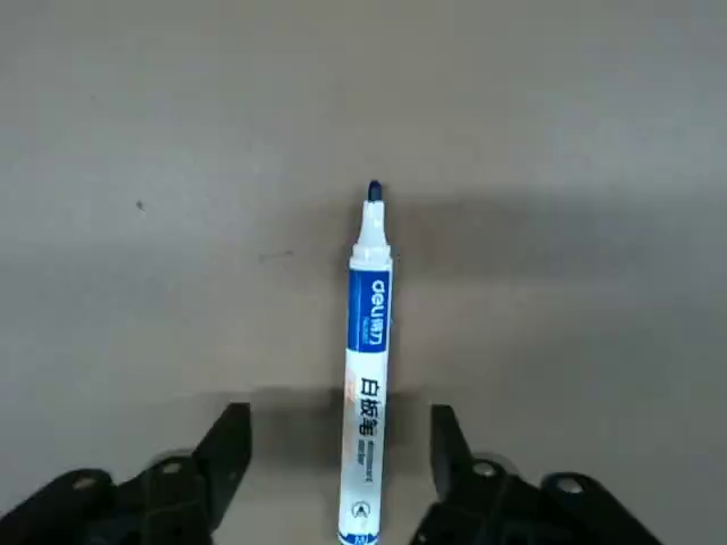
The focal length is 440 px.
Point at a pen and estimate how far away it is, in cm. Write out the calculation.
Pixel: (366, 375)
Edge pixels: (345, 362), (388, 363)
Span in the image = √((388 - 345)² + (363 - 362)²) = 43 px
Actual span ≈ 1.5 cm
Depth = focal length · actual span / span in the image = 440 · 1.5 / 43 = 15.3 cm
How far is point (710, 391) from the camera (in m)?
0.164
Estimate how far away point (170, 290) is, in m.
0.158
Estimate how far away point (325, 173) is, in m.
0.153
